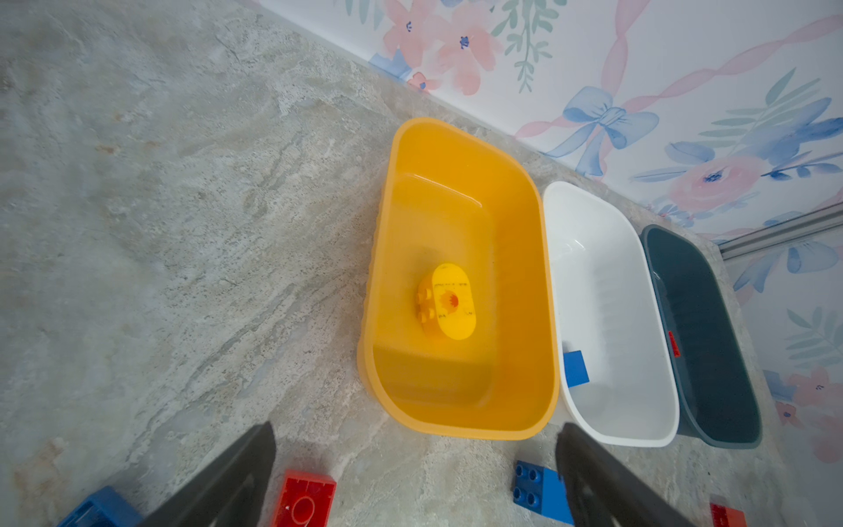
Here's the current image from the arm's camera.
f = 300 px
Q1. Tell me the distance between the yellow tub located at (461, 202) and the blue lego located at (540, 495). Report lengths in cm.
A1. 27

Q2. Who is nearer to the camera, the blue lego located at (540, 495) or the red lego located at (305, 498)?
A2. red lego

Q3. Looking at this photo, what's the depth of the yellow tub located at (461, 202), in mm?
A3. 337

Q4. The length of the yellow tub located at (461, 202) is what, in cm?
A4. 25

